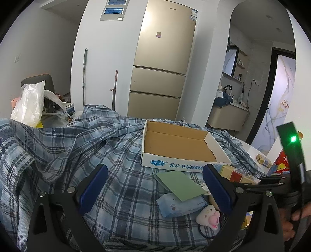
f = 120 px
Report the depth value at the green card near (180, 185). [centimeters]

21.0

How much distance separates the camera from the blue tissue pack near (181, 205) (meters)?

0.166

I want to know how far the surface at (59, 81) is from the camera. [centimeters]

220.1

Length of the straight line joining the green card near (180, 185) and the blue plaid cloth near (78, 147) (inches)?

9.4

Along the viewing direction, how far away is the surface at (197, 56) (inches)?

51.1

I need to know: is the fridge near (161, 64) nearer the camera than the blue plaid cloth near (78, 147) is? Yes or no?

no

